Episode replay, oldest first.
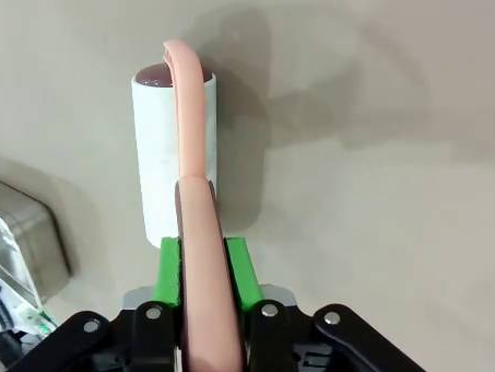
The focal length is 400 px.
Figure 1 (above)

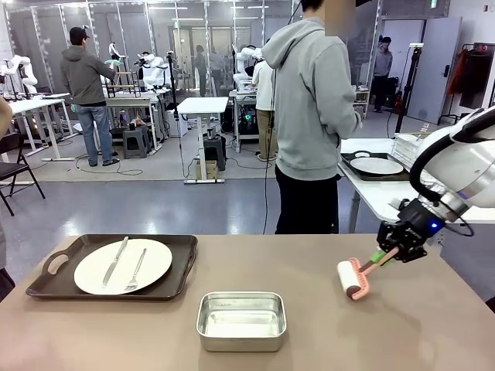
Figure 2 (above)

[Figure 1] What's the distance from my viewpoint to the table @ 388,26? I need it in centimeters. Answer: 16.0 centimeters
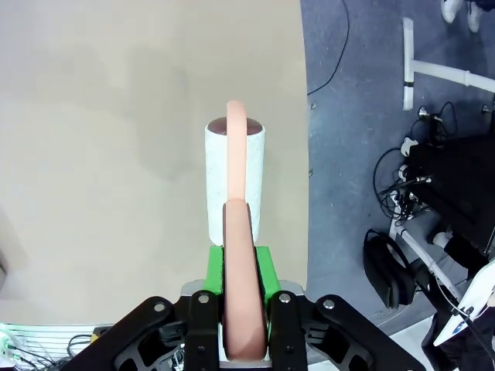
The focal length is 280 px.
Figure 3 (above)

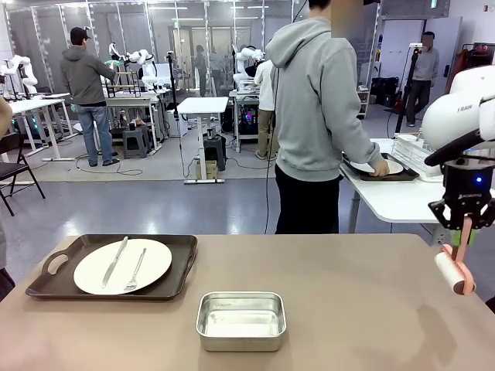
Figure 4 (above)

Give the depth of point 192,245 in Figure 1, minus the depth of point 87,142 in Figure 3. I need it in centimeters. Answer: -14.6 centimeters
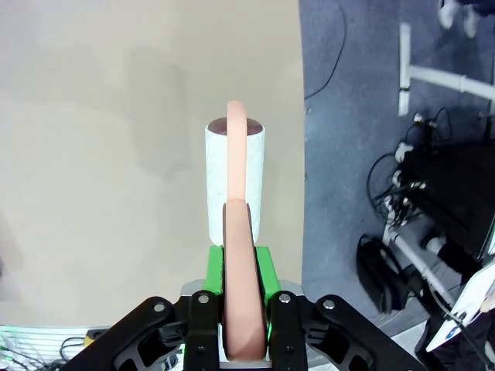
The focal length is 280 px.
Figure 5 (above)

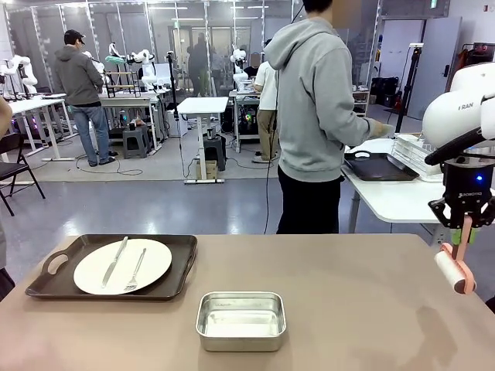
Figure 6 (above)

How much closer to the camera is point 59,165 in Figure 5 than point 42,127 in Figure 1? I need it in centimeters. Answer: 4.4 centimeters
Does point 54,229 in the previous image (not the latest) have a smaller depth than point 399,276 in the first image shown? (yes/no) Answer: no
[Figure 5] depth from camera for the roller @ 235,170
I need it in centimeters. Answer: 16.8 centimeters
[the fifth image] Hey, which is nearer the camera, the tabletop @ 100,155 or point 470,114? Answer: the tabletop @ 100,155
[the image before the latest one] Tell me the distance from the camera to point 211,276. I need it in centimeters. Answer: 12.1 centimeters
